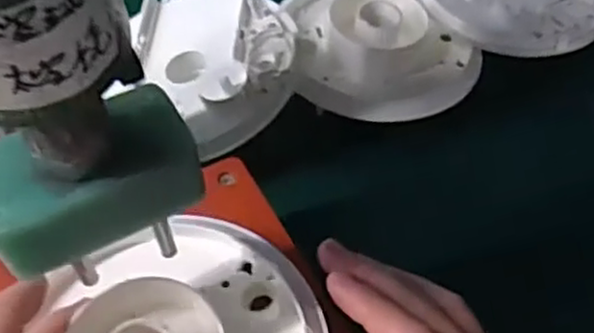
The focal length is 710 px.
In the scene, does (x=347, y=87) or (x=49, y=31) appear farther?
(x=347, y=87)

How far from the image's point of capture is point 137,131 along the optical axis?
0.197m

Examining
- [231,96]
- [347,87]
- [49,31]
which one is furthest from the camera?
[347,87]

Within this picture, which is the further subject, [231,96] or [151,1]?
[151,1]

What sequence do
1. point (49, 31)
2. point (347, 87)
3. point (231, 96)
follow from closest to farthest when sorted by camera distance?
point (49, 31), point (231, 96), point (347, 87)

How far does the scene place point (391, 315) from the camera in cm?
24.3

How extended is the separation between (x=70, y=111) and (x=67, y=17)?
4.1cm

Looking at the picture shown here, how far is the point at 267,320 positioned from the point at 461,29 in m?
0.227

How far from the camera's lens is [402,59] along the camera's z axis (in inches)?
16.07

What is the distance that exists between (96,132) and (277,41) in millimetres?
216

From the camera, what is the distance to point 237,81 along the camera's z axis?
0.377 m

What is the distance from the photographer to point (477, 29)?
1.341ft

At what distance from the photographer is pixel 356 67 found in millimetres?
405

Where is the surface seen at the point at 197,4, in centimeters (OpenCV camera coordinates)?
(-5.6, -9.3, 42.0)

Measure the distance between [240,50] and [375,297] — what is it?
188mm

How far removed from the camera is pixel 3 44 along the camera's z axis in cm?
13.8

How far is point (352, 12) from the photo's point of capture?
0.412 metres

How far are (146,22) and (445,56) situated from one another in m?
0.177

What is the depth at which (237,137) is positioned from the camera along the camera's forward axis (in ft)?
1.209

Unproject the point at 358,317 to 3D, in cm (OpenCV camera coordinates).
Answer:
(2.2, 5.3, 24.5)

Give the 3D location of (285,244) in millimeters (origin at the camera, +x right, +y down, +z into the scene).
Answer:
(-4, 33, 298)

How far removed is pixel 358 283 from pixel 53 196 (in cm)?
11.1
